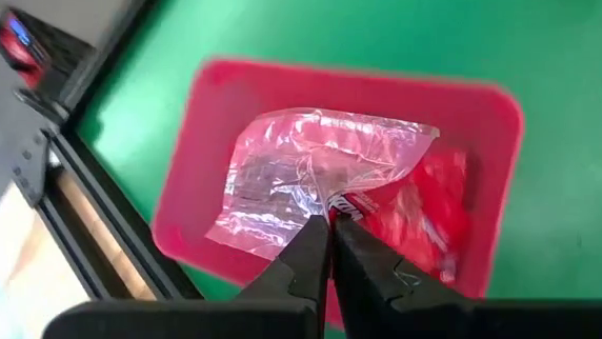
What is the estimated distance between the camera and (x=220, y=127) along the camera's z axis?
0.743 feet

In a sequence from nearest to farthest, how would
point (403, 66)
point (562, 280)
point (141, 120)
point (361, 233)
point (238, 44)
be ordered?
1. point (361, 233)
2. point (562, 280)
3. point (403, 66)
4. point (238, 44)
5. point (141, 120)

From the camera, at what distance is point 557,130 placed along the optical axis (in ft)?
0.647

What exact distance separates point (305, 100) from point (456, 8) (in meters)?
0.124

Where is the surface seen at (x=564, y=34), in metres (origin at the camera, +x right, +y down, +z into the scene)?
(0.158, -0.081, 0.203)

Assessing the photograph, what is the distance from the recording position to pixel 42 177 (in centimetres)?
33.7

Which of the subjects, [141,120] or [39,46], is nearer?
[141,120]

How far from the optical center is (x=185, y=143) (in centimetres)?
21.9

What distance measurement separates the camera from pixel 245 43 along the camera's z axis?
293mm

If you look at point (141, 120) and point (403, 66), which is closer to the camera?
point (403, 66)

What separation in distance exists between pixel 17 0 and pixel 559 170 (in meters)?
2.712

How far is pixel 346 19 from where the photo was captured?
0.854 feet

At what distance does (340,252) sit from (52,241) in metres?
0.361

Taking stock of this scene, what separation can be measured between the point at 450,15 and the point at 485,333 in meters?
0.245

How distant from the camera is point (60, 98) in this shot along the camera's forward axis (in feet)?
1.154

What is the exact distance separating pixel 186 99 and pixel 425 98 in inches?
8.49

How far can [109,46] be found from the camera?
340 millimetres

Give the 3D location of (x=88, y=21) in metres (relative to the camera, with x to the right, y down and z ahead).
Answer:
(-1.071, -0.746, 1.695)

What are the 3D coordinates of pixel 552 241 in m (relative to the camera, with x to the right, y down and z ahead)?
(0.141, 0.040, 0.190)

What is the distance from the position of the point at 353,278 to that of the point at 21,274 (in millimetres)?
421

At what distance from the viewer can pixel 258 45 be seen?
11.31 inches

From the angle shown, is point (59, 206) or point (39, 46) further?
point (39, 46)

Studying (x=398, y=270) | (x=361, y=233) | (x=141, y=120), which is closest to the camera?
(x=398, y=270)
